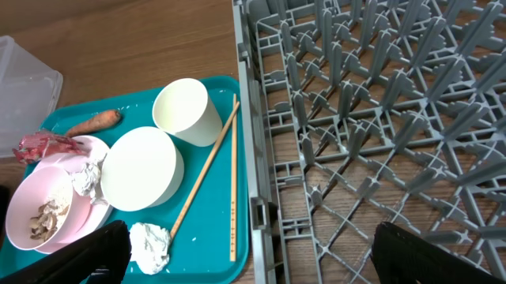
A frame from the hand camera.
Q: Looking at this photo directly, which side of the picture is the carrot on, right or left?
Options: right | left
A: left
Q: Would the carrot have to move leftward in the picture to reach its centre?
Options: yes | no
A: no
